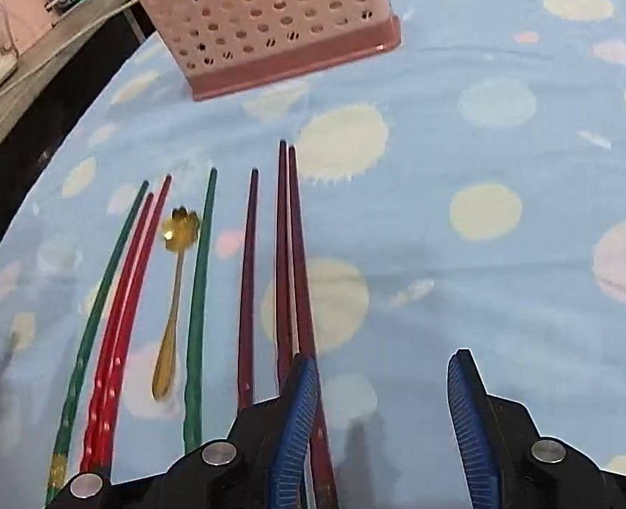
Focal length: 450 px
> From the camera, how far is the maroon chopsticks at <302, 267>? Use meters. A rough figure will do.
The estimated depth of the maroon chopsticks at <302, 267> from the camera is 0.23 m.
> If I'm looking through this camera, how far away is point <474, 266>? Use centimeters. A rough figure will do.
From the viewpoint of this photo, point <474, 266> is 19 cm away.
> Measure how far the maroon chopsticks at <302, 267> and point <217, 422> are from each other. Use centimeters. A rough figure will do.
The straight-line distance between the maroon chopsticks at <302, 267> and point <217, 422> is 9 cm.
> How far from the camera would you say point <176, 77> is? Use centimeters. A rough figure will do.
The distance from the camera to point <176, 77> is 43 cm.
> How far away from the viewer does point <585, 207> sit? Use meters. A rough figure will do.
Point <585, 207> has a depth from the camera of 0.18 m.
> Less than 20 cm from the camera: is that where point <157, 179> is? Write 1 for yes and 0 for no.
0
